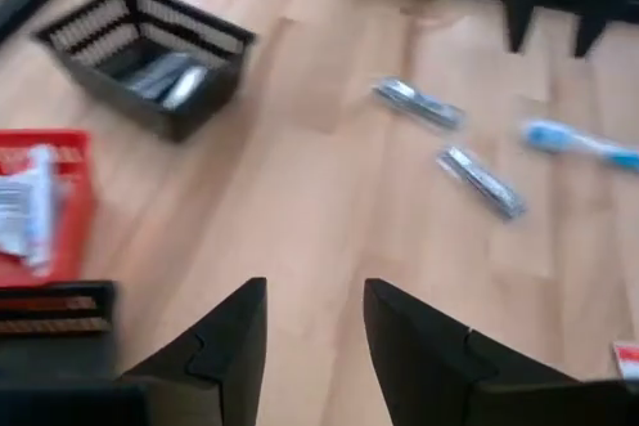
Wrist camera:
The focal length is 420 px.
For a straight-on approach to the black basket at pixel (131, 26), shift the end effector 155 millimetres to the left and 102 millimetres up.
The axial distance from the jaws to the black basket at pixel (131, 26) is 348 millimetres.
